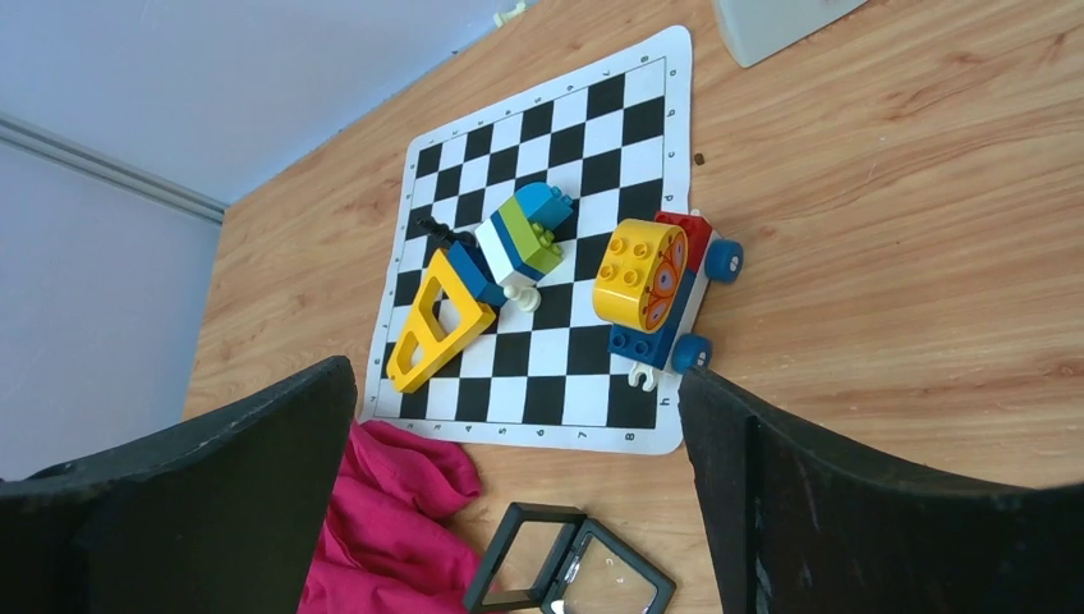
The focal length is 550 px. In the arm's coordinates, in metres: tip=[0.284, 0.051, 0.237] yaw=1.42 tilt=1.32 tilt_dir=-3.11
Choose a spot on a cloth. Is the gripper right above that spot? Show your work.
Cloth: at (393, 563)
Spot straight below the gripper: (756, 452)
Offset right in the image ≈ -0.264 m
Offset up in the image ≈ -0.064 m
Image right, in the arm's axes = (cos(yaw), sin(yaw)) = (cos(1.42), sin(1.42)) = (0.150, 0.989)
Image up, in the arm's axes = (-sin(yaw), cos(yaw)) = (-0.989, 0.150)
Move = offset right × image right + offset up × image up = -0.264 × (0.150, 0.989) + (-0.064) × (-0.989, 0.150) = (0.024, -0.271) m
Goal = tip + move = (0.284, 0.051) + (0.024, -0.271) = (0.308, -0.220) m
Length of the move = √(0.024² + (-0.271)²) = 0.272 m
Lined up (within 0.02 m)? 0.272 ≥ 0.02, so no
